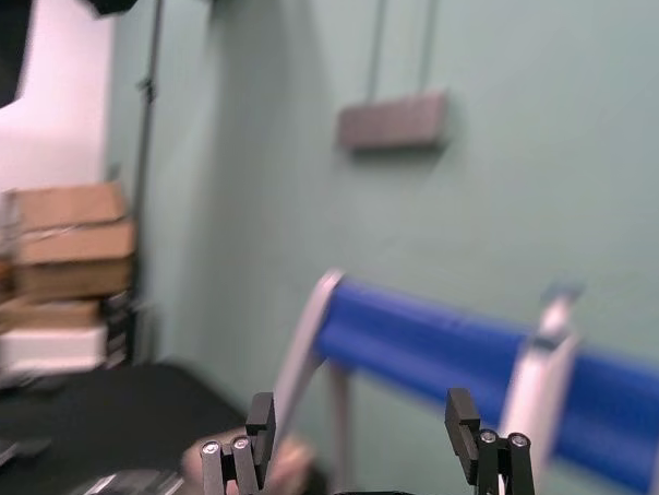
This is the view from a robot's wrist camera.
For pixel (407, 187) and pixel (323, 82), which is farther from the camera?
=> pixel (323, 82)
Give the depth of pixel (158, 356) relative to the camera. Use inches.
=> 68.9 inches
How far away from the viewer does pixel (34, 389) sit (inches)?
=> 16.5 inches
Which of pixel (126, 461) and pixel (565, 391) is at the front, depth-wise?
=> pixel (565, 391)
Say the depth of pixel (369, 220). Use inches.
=> 35.3 inches
